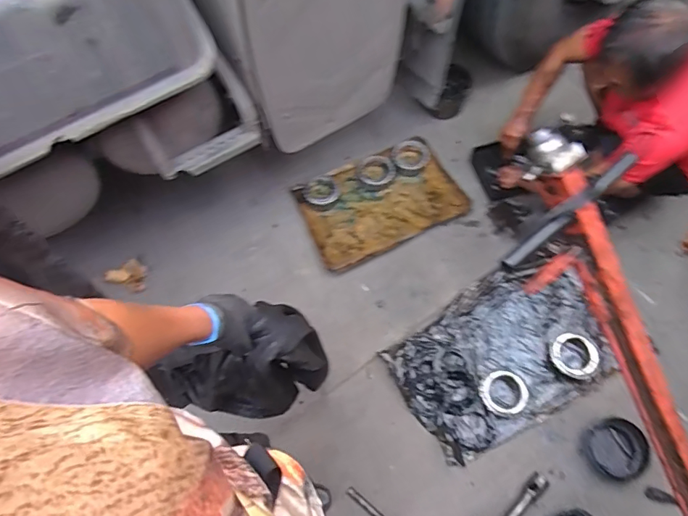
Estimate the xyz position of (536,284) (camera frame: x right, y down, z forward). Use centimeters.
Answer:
(27.7, 3.8, 66.4)

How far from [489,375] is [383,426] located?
35.4 centimetres

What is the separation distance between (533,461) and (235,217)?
1231 mm

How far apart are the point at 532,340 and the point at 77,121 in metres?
1.333

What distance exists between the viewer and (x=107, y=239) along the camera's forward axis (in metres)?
1.623

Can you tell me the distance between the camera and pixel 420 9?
1.227 meters

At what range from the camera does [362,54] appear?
1165 millimetres

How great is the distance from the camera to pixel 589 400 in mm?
1352

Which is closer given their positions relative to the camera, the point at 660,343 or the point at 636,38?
the point at 636,38

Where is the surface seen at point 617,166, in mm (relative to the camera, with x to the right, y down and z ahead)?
(407, -136, 687)

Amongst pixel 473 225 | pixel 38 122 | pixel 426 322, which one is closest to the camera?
pixel 38 122

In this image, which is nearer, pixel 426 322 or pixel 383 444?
pixel 383 444

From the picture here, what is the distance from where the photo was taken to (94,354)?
0.228 metres

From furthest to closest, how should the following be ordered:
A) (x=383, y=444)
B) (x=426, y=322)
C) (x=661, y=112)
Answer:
(x=426, y=322), (x=383, y=444), (x=661, y=112)

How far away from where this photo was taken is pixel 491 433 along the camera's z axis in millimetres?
1333

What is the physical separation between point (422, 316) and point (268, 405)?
0.675 meters

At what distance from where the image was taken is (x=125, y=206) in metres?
1.661

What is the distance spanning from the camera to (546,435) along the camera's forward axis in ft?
4.316

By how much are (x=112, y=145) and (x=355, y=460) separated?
3.429 ft

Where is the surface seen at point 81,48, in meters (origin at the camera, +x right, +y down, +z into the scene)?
(-0.436, -0.347, 0.760)

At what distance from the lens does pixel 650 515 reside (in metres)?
1.229

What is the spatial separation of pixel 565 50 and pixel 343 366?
116.8 centimetres

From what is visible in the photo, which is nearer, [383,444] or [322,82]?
[322,82]
